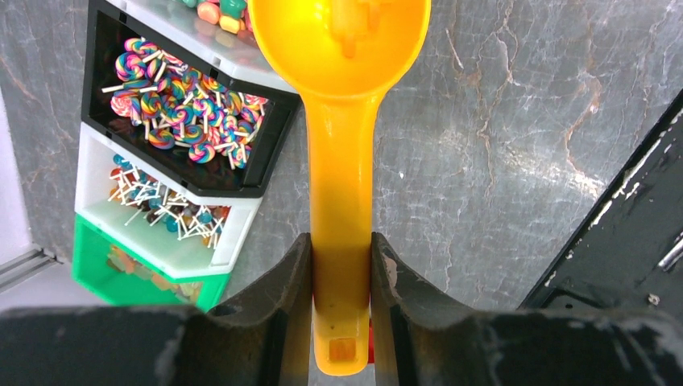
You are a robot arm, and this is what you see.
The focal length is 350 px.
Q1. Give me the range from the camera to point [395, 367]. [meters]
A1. 0.066 meters

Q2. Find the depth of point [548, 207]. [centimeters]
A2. 30.5 centimeters

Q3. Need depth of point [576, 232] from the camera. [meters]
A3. 0.312 meters

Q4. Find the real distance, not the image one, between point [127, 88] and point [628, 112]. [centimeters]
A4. 42.7 centimeters

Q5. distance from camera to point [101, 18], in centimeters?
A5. 28.5 centimeters

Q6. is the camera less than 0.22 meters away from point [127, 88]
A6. No

